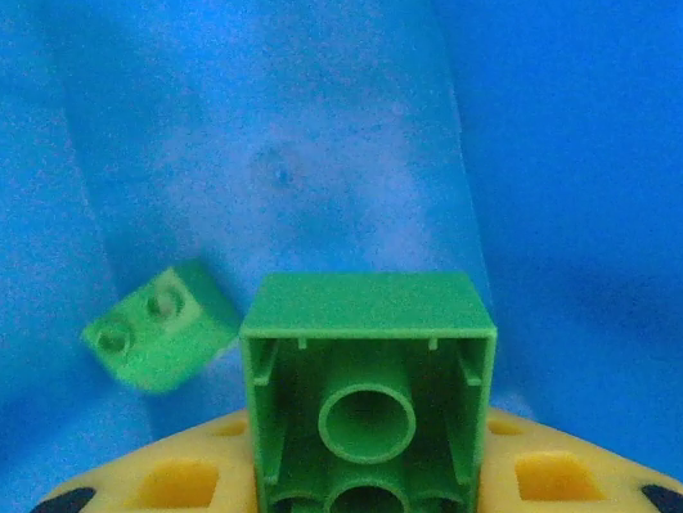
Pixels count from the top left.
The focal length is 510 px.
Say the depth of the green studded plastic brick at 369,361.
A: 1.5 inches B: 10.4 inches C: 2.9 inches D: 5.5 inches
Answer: C
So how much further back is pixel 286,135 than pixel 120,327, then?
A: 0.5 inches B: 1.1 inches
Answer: B
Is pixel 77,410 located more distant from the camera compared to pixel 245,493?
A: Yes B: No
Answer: A
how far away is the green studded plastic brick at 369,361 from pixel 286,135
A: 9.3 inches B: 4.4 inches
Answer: B
